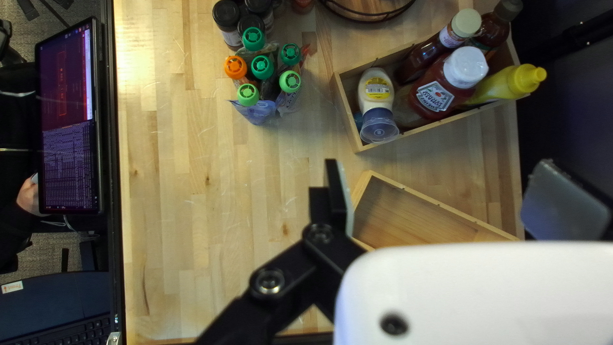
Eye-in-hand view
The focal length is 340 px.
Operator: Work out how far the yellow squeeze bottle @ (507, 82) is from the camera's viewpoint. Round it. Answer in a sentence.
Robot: The yellow squeeze bottle @ (507, 82) is at a depth of 48 centimeters.
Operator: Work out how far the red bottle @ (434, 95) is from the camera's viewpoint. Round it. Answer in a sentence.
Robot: The red bottle @ (434, 95) is at a depth of 52 centimeters.
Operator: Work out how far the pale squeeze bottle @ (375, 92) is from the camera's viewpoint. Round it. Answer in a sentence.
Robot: The pale squeeze bottle @ (375, 92) is at a depth of 57 centimeters.
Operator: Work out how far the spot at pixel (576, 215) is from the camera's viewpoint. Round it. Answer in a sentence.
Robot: The spot at pixel (576, 215) is at a depth of 12 centimeters.
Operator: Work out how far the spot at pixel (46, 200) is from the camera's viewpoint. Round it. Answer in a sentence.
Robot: The spot at pixel (46, 200) is at a depth of 69 centimeters.
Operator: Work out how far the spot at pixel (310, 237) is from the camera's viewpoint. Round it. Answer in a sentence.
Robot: The spot at pixel (310, 237) is at a depth of 10 centimeters.
